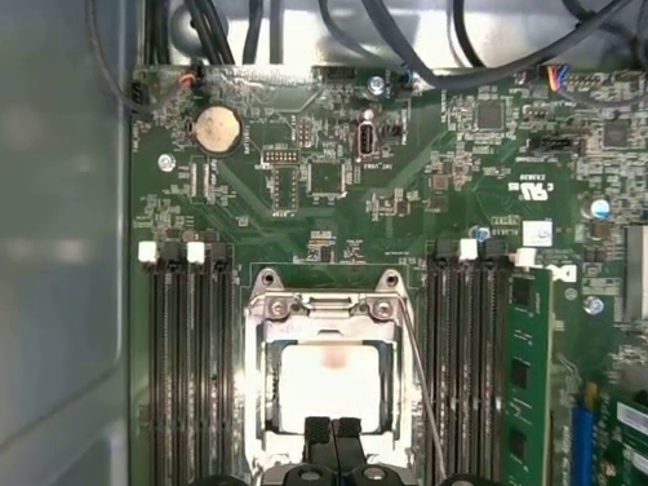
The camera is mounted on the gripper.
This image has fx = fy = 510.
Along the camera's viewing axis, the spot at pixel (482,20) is 24.7 centimeters out.
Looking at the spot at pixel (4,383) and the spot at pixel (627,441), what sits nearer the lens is the spot at pixel (4,383).
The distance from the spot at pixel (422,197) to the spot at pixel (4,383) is 17.4 centimeters.
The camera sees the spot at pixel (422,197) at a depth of 23.3 centimeters.
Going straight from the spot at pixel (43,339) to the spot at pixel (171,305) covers 7.3 centimeters.
